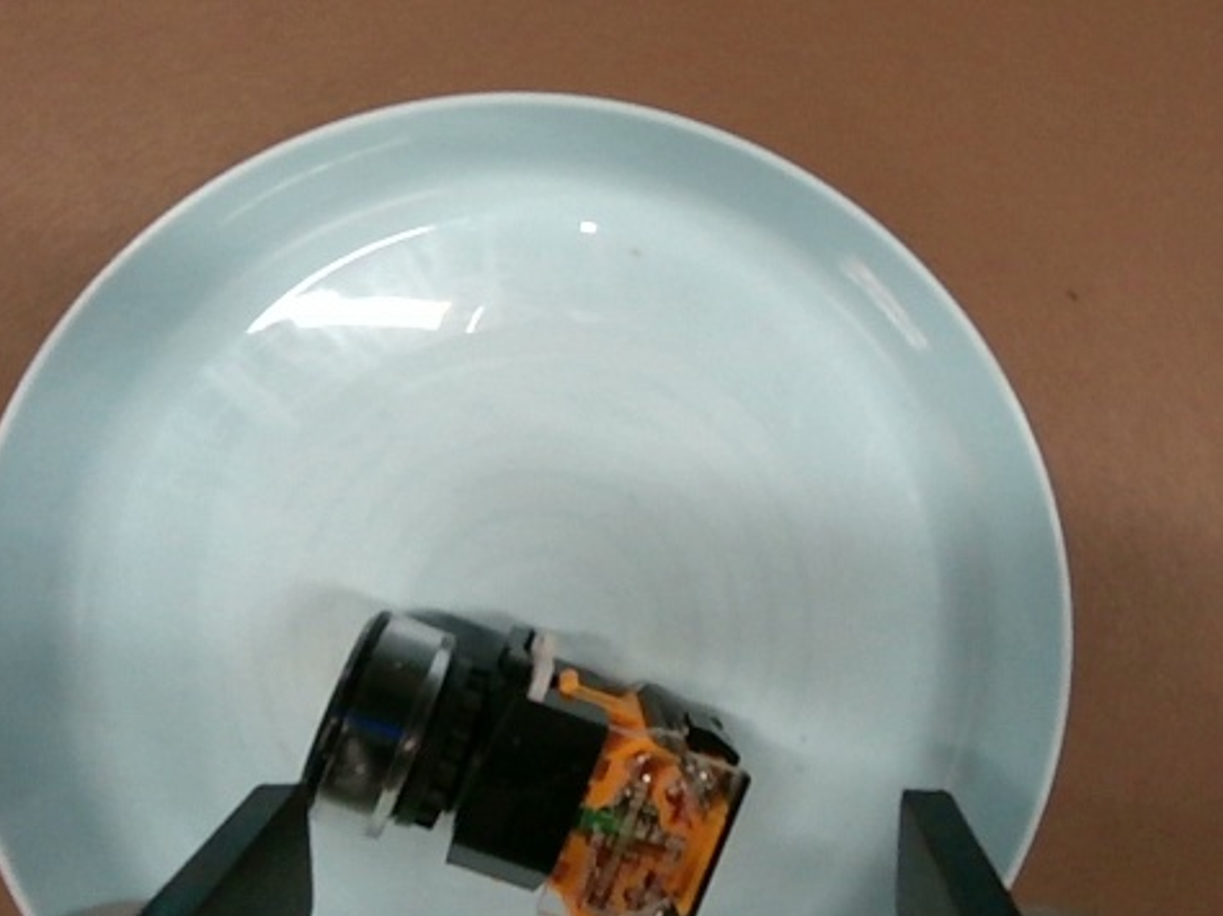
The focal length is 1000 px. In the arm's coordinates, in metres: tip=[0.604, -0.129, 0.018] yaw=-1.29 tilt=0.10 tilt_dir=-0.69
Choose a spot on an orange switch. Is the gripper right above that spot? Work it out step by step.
Orange switch: pixel (543, 785)
Going straight down, the gripper lands at: (603, 843)
Gap right in the picture: about -0.009 m
Gap up in the picture: about 0.013 m
Picture right, in the arm's axes = (cos(yaw), sin(yaw)) = (cos(-1.29), sin(-1.29)) = (0.277, -0.961)
Picture up, in the arm's axes = (-sin(yaw), cos(yaw)) = (0.961, 0.277)
Move = gap right * picture right + gap up * picture up = -0.009 * (0.277, -0.961) + 0.013 * (0.961, 0.277) = (0.010, 0.012) m
New position = tip + move = (0.604, -0.129) + (0.010, 0.012) = (0.614, -0.117) m
Length of the move = sqrt(0.010^2 + 0.012^2) = 0.016 m
Lined up (within 0.02 m)? 0.016 < 0.02, so yes
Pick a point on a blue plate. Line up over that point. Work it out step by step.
Blue plate: pixel (558, 406)
Going straight down, the gripper lands at: (603, 843)
Gap right in the picture: about -0.006 m
Gap up in the picture: about 0.073 m
Picture right, in the arm's axes = (cos(yaw), sin(yaw)) = (cos(-1.29), sin(-1.29)) = (0.277, -0.961)
Picture up, in the arm's axes = (-sin(yaw), cos(yaw)) = (0.961, 0.277)
Move = gap right * picture right + gap up * picture up = -0.006 * (0.277, -0.961) + 0.073 * (0.961, 0.277) = (0.068, 0.026) m
New position = tip + move = (0.604, -0.129) + (0.068, 0.026) = (0.672, -0.103) m
Length of the move = sqrt(0.068^2 + 0.026^2) = 0.073 m
Already lined up (within 0.02 m)? 0.073 >= 0.02, so no
